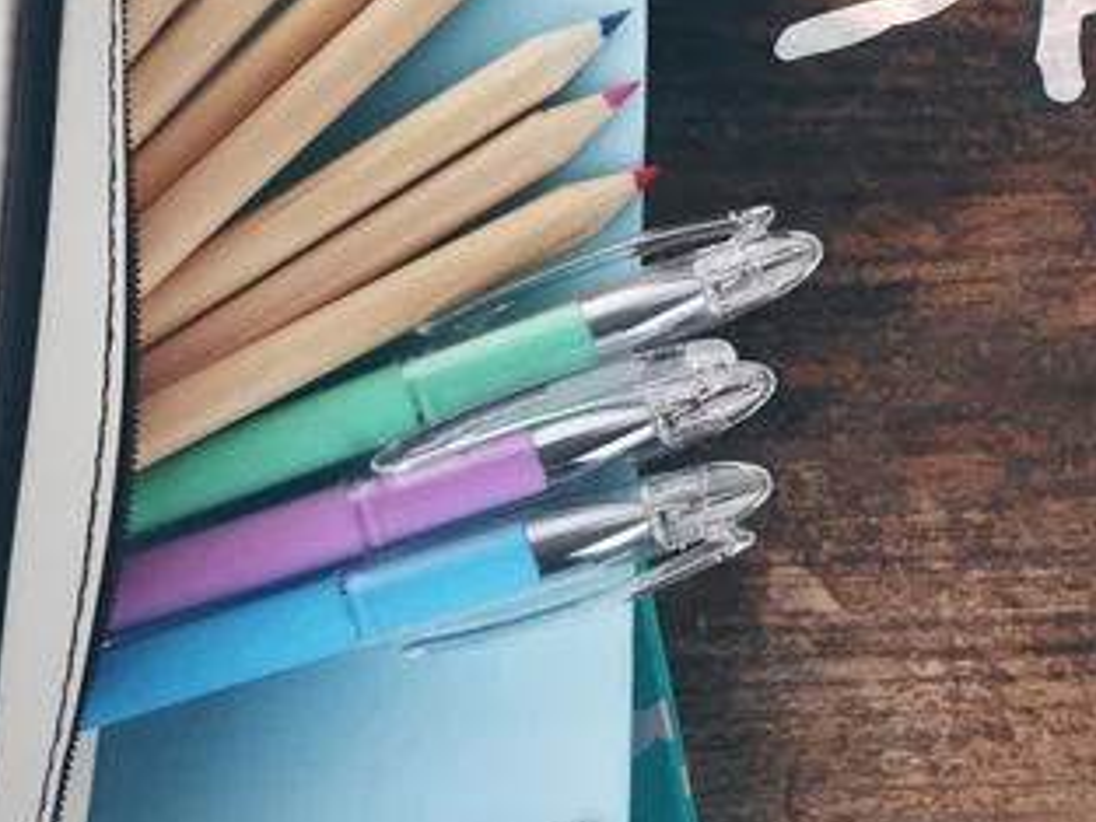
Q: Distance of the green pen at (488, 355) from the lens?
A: 375 mm
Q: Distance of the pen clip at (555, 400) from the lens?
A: 379 mm
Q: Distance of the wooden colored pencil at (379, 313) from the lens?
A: 373 mm
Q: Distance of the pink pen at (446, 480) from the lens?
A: 371 mm
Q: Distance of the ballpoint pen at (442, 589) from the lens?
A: 371 mm
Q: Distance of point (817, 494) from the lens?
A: 446 mm
